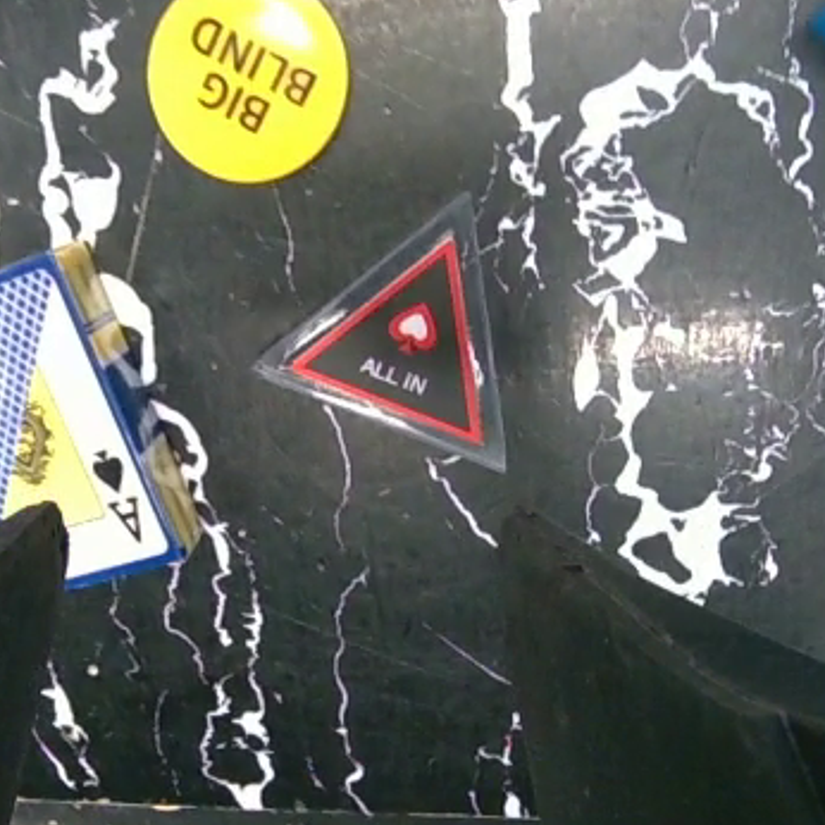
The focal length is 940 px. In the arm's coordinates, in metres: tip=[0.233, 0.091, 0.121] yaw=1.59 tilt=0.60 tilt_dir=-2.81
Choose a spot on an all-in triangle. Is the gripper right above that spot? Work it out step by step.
All-in triangle: pixel (397, 349)
Spot straight below the gripper: (358, 372)
Gap right in the picture: about 0.009 m
Gap up in the picture: about 0.007 m
Picture right, in the arm's axes = (cos(yaw), sin(yaw)) = (cos(1.59), sin(1.59)) = (-0.019, 1.000)
Picture up, in the arm's axes = (-sin(yaw), cos(yaw)) = (-1.000, -0.019)
Move = gap right * picture right + gap up * picture up = 0.009 * (-0.019, 1.000) + 0.007 * (-1.000, -0.019) = (-0.007, 0.009) m
Target = tip + move = (0.233, 0.091) + (-0.007, 0.009) = (0.226, 0.100) m
Length of the move = sqrt((-0.007)^2 + 0.009^2) = 0.011 m
Lined up (within 0.02 m)? 0.011 < 0.02, so yes
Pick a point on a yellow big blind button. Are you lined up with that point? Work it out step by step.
Yellow big blind button: pixel (249, 53)
Spot straight below the gripper: (358, 372)
Gap right in the picture: about -0.029 m
Gap up in the picture: about 0.079 m
Picture right, in the arm's axes = (cos(yaw), sin(yaw)) = (cos(1.59), sin(1.59)) = (-0.019, 1.000)
Picture up, in the arm's axes = (-sin(yaw), cos(yaw)) = (-1.000, -0.019)
Move = gap right * picture right + gap up * picture up = -0.029 * (-0.019, 1.000) + 0.079 * (-1.000, -0.019) = (-0.078, -0.031) m
Target = tip + move = (0.233, 0.091) + (-0.078, -0.031) = (0.155, 0.060) m
Length of the move = sqrt((-0.078)^2 + (-0.031)^2) = 0.084 m
Lined up (within 0.02 m)? 0.084 >= 0.02, so no
